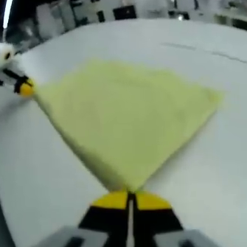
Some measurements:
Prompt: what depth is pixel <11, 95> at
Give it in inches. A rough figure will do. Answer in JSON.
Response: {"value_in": 17}

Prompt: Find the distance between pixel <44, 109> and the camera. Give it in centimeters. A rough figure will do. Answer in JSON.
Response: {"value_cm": 29}

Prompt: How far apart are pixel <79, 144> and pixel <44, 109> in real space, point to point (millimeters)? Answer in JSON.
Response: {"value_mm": 152}

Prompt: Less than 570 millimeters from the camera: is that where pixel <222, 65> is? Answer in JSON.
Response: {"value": true}

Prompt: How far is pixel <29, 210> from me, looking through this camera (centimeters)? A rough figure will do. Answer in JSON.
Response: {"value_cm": 14}

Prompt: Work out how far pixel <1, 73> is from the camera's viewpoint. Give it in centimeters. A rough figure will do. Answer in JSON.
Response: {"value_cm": 30}

